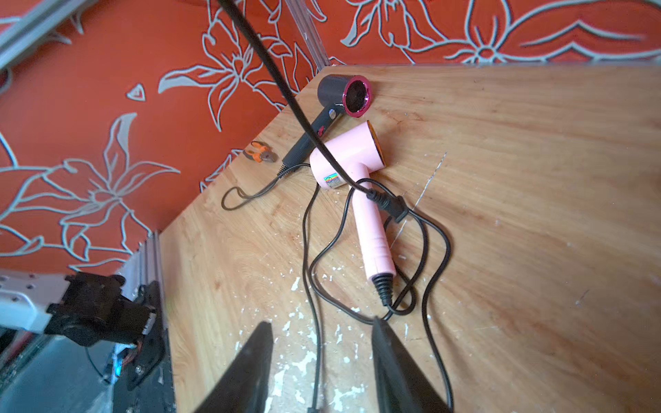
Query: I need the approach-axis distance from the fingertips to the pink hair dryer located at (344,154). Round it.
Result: ~0.29 metres.
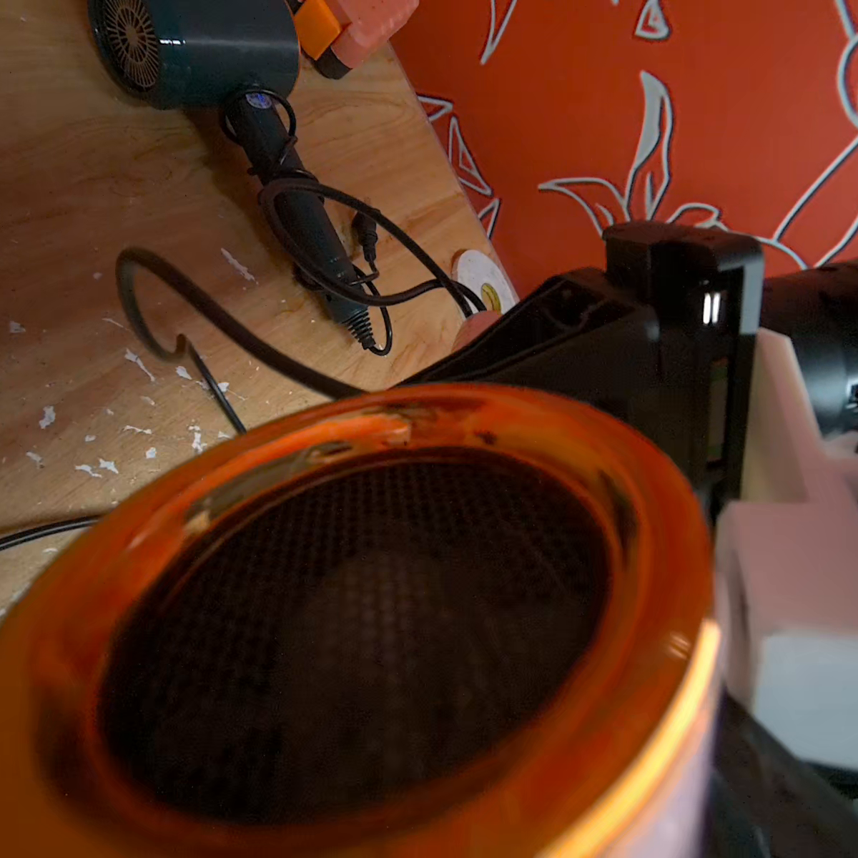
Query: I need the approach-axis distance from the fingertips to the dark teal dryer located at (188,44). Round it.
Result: ~0.29 metres.
